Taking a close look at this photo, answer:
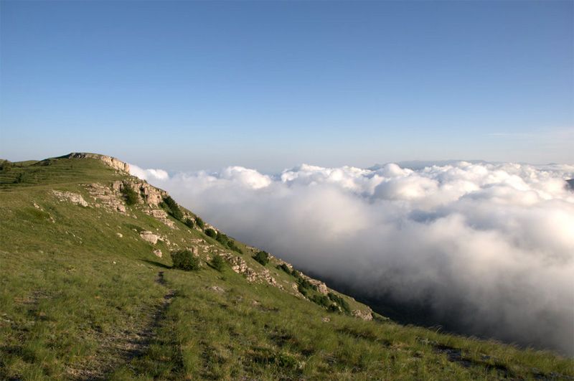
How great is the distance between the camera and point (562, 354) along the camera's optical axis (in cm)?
1262

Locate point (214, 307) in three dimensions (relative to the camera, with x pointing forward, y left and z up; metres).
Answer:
(16.05, 4.02, -6.53)

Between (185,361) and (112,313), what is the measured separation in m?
6.60

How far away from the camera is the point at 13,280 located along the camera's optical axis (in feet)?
53.9

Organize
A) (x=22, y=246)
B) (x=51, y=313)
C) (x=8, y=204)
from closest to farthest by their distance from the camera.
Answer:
(x=51, y=313)
(x=22, y=246)
(x=8, y=204)

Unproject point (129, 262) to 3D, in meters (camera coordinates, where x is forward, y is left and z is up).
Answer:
(32.75, 17.93, -8.17)

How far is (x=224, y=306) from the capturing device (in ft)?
55.5

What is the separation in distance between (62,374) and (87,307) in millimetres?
6129

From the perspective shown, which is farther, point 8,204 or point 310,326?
point 8,204

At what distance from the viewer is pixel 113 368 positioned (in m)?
8.95

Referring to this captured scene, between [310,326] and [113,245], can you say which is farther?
[113,245]

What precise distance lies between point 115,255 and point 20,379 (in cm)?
3195

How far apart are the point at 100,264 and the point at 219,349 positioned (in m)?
21.8

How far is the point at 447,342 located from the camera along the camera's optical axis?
13312 millimetres

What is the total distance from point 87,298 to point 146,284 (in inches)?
222

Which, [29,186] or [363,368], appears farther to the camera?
[29,186]

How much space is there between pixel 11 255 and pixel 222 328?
71.4 ft

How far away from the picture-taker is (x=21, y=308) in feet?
41.5

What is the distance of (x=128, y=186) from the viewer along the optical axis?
68625mm

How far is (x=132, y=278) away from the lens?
21.4 m

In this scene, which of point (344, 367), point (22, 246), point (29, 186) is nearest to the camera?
point (344, 367)

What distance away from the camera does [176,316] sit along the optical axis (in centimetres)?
1403

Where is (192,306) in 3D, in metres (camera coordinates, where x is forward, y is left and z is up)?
(15.82, 5.19, -6.35)
